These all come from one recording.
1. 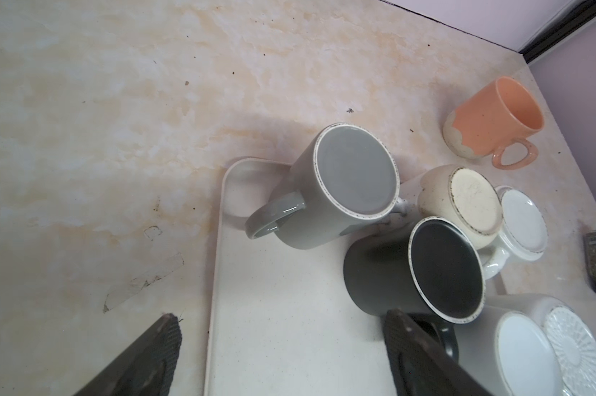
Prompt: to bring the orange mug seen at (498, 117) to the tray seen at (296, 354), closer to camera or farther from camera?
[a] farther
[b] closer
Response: b

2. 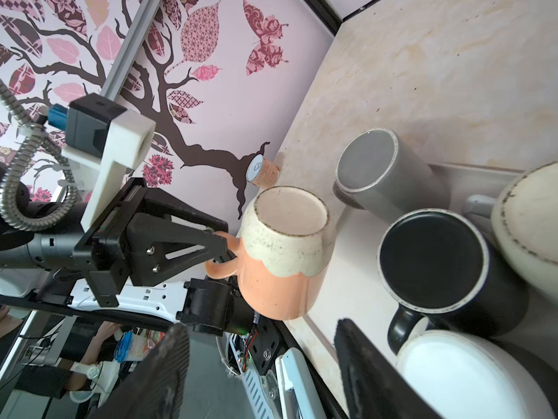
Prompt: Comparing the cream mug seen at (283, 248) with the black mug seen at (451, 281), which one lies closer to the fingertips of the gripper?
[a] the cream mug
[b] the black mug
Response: a

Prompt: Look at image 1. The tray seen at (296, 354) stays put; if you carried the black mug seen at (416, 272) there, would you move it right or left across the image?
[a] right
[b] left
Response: b

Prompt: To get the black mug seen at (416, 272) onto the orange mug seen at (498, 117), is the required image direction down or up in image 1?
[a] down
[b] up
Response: b

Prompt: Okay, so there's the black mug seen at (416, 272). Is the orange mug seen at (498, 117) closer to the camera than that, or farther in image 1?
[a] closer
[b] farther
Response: b

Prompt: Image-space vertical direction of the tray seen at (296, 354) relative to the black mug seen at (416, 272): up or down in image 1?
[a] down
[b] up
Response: a

